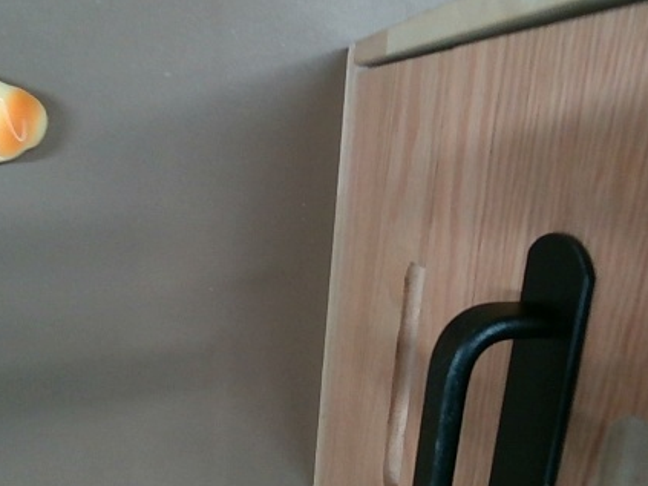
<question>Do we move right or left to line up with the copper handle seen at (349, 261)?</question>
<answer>Not in view</answer>
